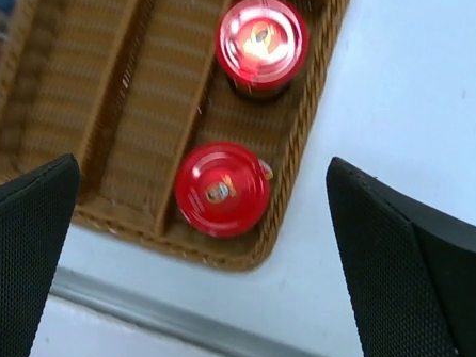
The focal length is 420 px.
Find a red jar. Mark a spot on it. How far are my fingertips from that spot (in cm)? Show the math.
Where the fingertips would meet: pixel (201, 166), depth ≈ 14.9 cm
Red jar: pixel (222, 191), depth ≈ 29.1 cm
Ahead = object depth - fingertip depth = 29.1 - 14.9 = 14.2 cm
Right of the fingertips ≈ 0.9 cm
Down from the fingertips ≈ 3.3 cm
Distance = √(ahead² + right² + down²) = √(14.2² + 0.9² + 3.3²) = 14.6 cm
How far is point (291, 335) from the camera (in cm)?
42.6
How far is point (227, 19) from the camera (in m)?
0.299
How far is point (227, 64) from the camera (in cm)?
29.7
